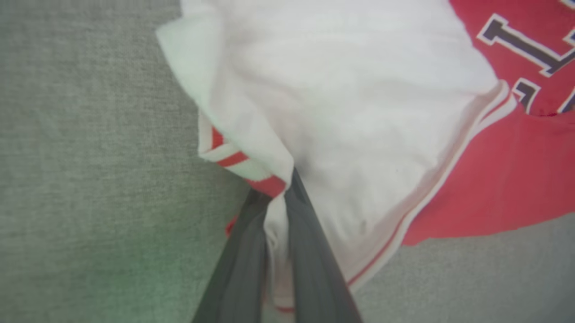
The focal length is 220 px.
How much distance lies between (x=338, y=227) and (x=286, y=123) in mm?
53

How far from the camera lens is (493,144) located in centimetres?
12.4

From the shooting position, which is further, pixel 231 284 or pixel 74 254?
pixel 74 254

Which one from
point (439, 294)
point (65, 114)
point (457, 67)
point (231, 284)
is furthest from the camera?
point (439, 294)

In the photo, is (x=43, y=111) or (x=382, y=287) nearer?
(x=43, y=111)

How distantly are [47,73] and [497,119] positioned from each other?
215mm

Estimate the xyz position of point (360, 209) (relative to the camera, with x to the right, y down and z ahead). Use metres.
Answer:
(0.035, 0.026, 0.103)

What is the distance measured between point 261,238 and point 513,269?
217 mm

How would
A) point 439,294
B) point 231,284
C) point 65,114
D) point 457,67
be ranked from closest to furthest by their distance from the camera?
point 231,284 → point 65,114 → point 457,67 → point 439,294

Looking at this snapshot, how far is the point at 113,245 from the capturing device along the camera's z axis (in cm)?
8.3

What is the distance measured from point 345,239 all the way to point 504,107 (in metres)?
0.120

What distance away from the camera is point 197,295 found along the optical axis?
9.2 centimetres

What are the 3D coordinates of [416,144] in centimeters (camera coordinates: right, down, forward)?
(6.6, -0.5, 11.0)

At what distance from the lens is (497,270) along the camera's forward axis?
6.03 inches

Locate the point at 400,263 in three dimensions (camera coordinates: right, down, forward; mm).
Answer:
(65, 63, 124)

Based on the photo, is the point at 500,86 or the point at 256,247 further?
the point at 500,86

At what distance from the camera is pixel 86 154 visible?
79mm

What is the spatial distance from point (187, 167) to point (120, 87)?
38 millimetres

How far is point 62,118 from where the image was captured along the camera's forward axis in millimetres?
76

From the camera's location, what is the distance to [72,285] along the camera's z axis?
0.079 meters

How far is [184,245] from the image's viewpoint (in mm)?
90

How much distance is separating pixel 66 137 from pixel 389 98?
0.441 ft

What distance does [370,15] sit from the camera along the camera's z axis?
0.100 metres
